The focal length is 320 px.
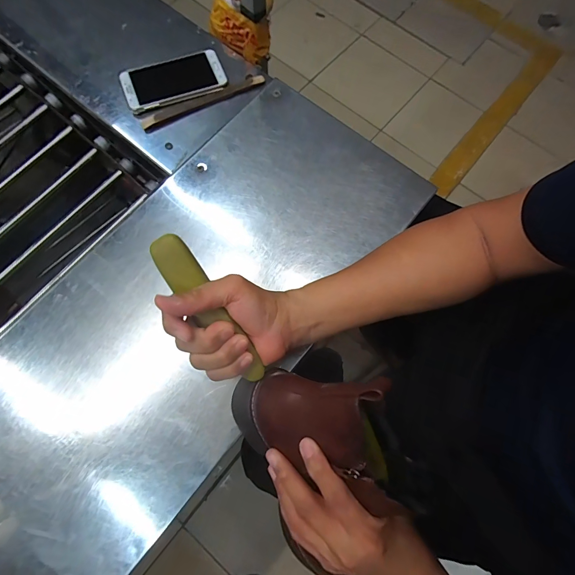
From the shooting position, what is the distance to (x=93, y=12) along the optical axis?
52.4cm

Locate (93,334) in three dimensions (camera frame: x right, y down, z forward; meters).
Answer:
(-0.240, 0.058, 0.399)

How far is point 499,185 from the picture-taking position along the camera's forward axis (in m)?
1.29

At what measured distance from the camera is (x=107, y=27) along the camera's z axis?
1.729 ft

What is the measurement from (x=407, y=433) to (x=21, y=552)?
0.45 metres

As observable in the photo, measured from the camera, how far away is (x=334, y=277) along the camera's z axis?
33.6 cm

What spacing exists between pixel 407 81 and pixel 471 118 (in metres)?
0.35

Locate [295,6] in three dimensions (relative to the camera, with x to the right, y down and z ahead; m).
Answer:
(0.038, -1.319, 1.517)

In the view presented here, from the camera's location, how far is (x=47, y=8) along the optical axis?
52.2cm

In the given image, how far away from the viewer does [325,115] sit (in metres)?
0.48

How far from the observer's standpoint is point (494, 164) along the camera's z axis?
130.6 centimetres

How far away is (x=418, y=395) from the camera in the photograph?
0.45 meters

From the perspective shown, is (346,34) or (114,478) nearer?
(114,478)

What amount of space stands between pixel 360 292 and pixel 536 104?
1.95 m

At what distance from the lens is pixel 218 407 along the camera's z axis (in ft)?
1.23

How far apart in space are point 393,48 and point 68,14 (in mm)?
1486

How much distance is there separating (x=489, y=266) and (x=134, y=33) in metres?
0.63

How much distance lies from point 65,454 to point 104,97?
488mm

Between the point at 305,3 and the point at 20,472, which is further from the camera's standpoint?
the point at 305,3

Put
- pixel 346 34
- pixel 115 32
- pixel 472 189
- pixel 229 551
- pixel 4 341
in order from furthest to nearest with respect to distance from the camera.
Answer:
pixel 346 34 → pixel 472 189 → pixel 229 551 → pixel 115 32 → pixel 4 341

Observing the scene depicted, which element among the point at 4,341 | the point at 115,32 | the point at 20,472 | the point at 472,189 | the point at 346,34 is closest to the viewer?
the point at 20,472

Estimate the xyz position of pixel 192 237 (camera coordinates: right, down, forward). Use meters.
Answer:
(-0.126, -0.067, 0.430)

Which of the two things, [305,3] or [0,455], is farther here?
[305,3]
